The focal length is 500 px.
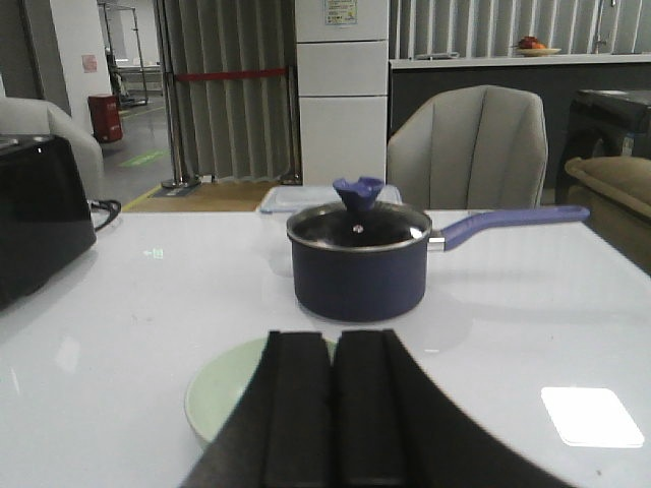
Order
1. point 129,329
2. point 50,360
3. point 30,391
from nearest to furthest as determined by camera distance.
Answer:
1. point 30,391
2. point 50,360
3. point 129,329

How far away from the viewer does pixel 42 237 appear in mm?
643

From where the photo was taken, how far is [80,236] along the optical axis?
71.9cm

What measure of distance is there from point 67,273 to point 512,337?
1.911ft

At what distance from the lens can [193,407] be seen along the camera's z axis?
0.370 metres

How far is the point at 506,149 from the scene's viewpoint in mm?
1428

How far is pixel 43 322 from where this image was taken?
22.73 inches

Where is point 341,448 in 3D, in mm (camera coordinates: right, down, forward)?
(3, 35, 81)

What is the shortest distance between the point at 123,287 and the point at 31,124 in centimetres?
125.5

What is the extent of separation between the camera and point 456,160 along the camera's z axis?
5.198ft

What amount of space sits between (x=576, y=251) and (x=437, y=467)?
75.0cm

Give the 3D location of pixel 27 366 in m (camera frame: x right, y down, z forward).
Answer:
(-0.290, 0.132, 0.499)

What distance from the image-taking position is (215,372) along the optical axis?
1.357 ft

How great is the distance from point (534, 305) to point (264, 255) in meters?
0.373

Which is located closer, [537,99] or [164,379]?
[164,379]

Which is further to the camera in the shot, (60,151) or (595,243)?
(595,243)

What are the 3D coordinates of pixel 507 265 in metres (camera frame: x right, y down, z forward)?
(0.255, 0.046, 0.693)

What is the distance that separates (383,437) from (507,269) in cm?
64.3

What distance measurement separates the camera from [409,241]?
1.760ft

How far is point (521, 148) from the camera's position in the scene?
1361 millimetres

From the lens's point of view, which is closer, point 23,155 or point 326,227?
point 326,227

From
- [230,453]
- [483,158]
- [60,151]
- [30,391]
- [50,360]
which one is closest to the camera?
[230,453]

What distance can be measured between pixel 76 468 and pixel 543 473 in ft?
1.308
